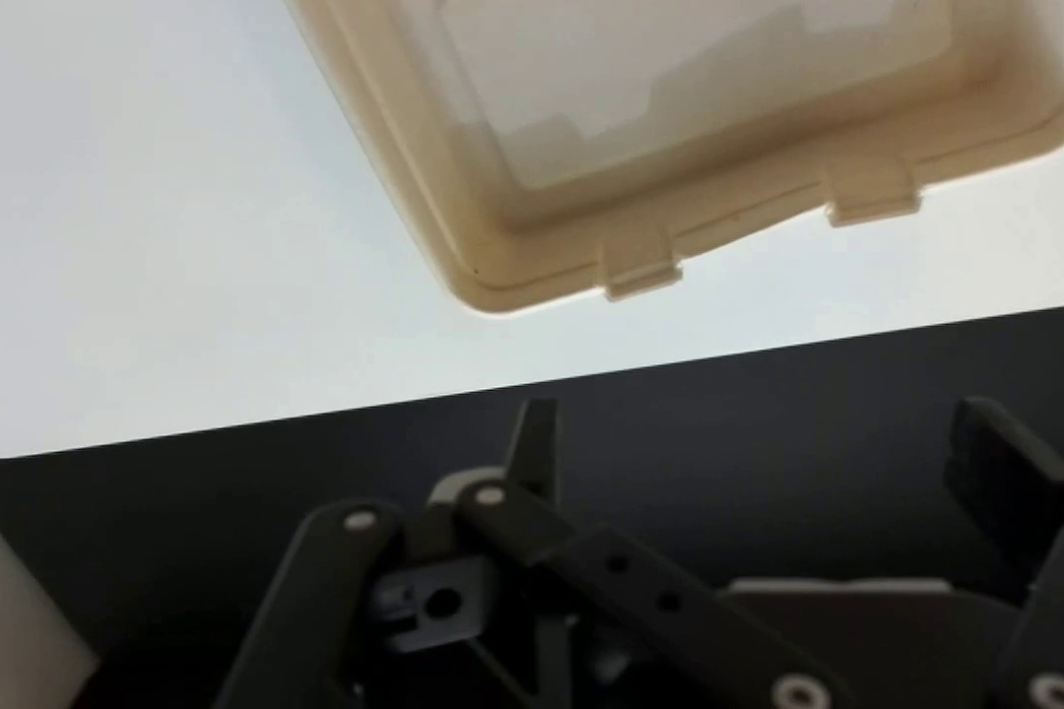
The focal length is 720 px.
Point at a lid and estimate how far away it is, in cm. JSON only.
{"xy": [689, 78], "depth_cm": 25.8}
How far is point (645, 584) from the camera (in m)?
0.088
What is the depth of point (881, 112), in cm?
25.9
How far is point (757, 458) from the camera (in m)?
0.406
